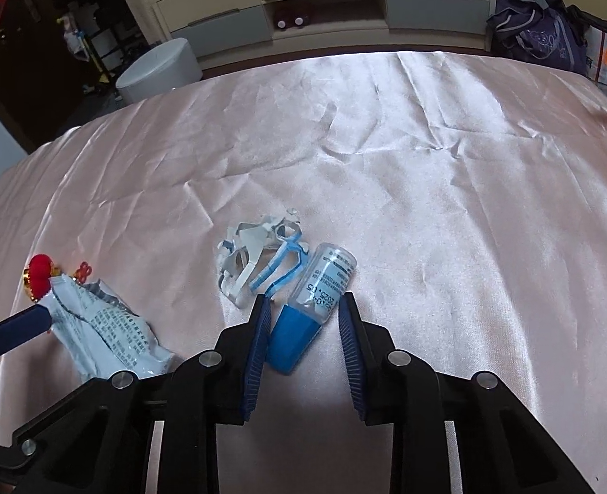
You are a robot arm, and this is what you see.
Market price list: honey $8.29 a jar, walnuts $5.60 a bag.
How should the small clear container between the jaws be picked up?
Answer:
Close the jaws gently around its sides so it doesn't get crushed or slip away.
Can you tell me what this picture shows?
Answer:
A black gripper reaches toward a small clear container with a blue end, with shredded wrapping and a crumpled packet nearby on a wrinkled cloth.
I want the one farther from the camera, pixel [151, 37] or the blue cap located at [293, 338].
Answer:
Pixel [151, 37]
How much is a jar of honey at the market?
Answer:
A jar of honey costs $8.29.
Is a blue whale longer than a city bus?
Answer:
Yes, an adult blue whale is usually much longer than a city bus.
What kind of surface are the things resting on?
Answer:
A shiny, pale pink cloth
